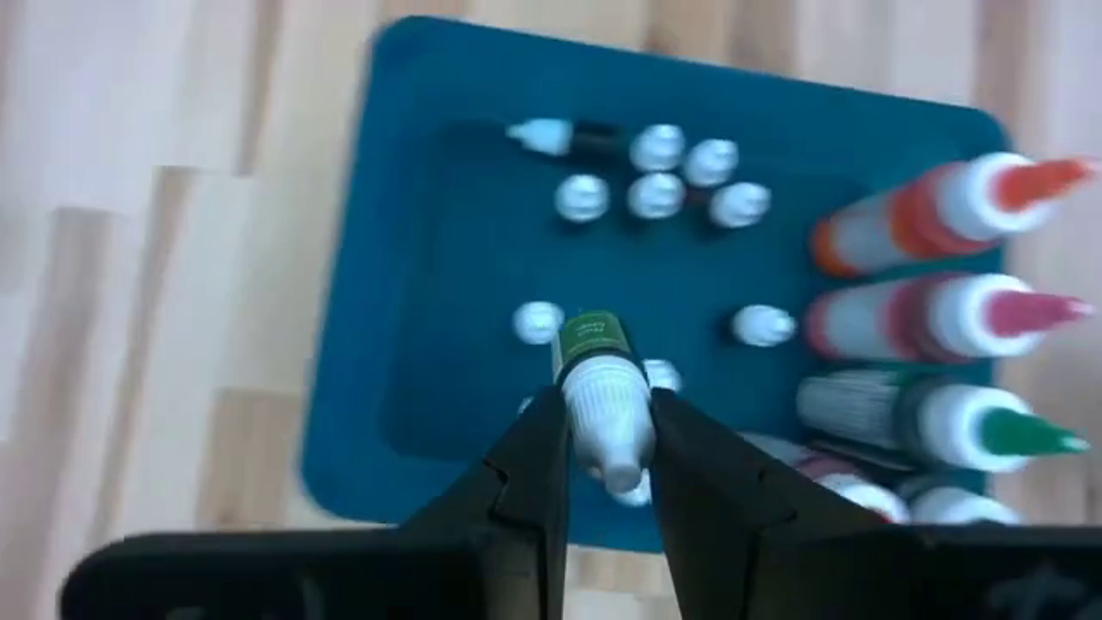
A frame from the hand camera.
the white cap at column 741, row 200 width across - 2.5 cm
